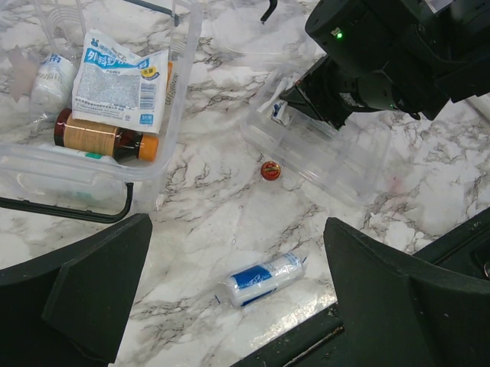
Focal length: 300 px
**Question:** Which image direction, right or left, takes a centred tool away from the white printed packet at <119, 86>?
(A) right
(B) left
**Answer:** (A) right

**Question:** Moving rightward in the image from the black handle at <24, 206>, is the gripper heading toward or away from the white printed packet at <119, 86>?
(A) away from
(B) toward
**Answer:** (B) toward

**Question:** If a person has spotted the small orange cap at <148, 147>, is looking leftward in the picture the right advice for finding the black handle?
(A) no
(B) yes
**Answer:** (B) yes

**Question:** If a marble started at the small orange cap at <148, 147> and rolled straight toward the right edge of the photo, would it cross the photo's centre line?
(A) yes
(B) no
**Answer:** (A) yes

